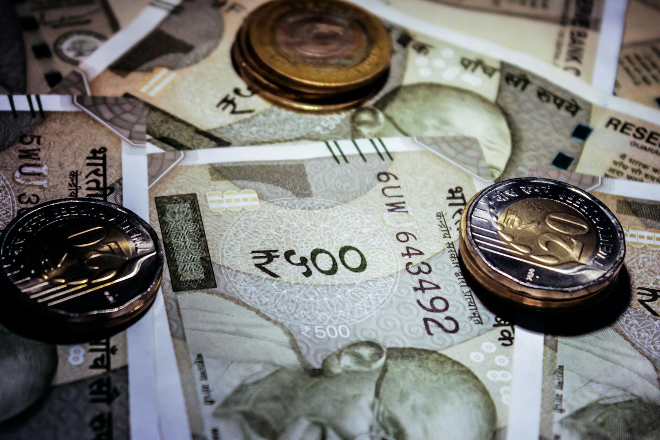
width (the twenty rupee coin at 541,242): 2.8 cm
depth at the twenty rupee coin at 541,242: 16.3 cm
camera-to-bimetallic coin at 81,263 distance: 15.6 cm
